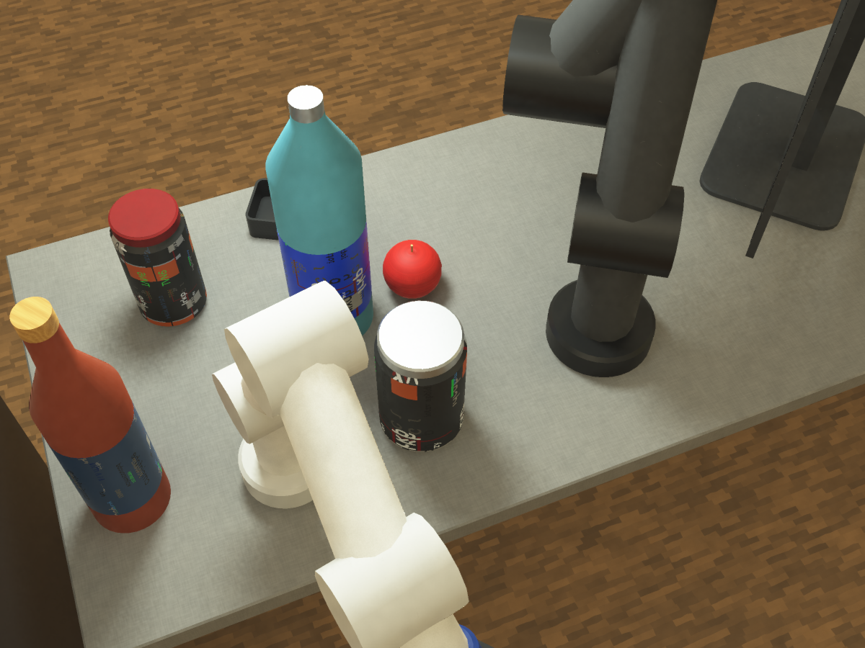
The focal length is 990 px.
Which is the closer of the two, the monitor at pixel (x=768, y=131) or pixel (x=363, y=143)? monitor at pixel (x=768, y=131)
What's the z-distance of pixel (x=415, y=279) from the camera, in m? 1.065
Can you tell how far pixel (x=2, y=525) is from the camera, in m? 1.132
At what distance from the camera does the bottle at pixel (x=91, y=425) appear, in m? 0.793
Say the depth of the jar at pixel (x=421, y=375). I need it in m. 0.882
